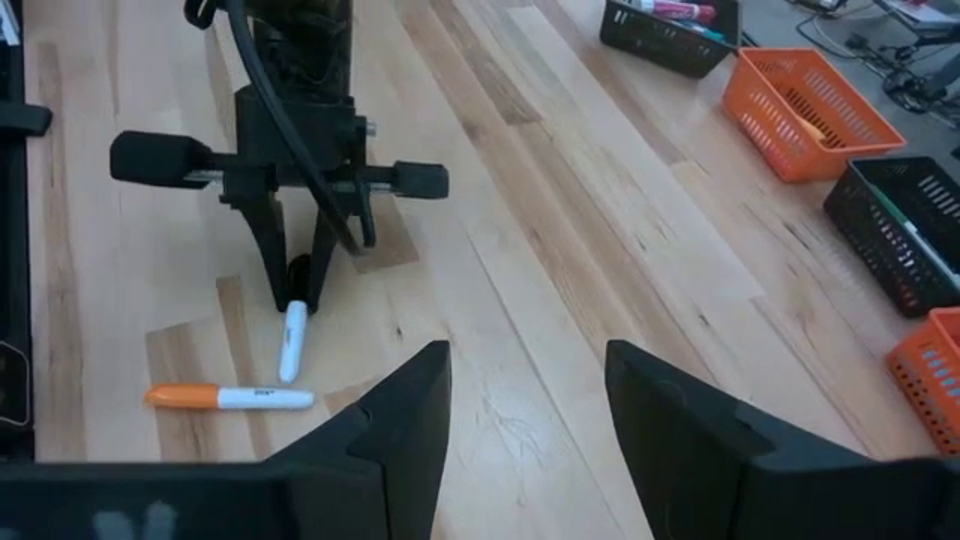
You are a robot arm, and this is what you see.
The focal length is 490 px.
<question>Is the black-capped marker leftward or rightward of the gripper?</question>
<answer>left</answer>
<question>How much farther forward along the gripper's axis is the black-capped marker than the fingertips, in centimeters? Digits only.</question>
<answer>16.5</answer>
